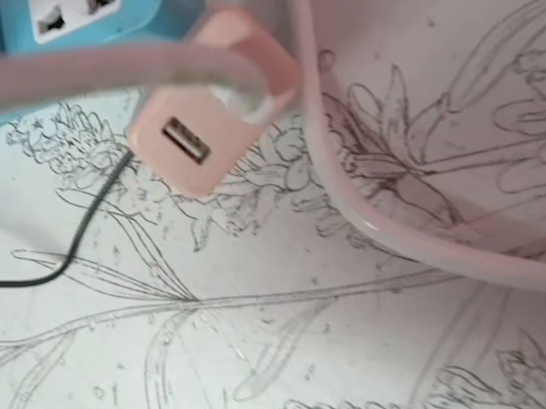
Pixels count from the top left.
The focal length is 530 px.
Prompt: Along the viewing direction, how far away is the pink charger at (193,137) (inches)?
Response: 5.1 inches

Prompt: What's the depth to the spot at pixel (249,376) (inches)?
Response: 6.9 inches

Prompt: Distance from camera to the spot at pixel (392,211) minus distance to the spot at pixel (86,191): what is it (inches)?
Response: -1.1 inches

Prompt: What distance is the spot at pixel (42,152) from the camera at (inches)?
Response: 7.8 inches

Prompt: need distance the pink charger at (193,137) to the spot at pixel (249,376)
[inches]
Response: 3.2 inches

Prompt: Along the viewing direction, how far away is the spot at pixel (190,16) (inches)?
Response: 6.7 inches

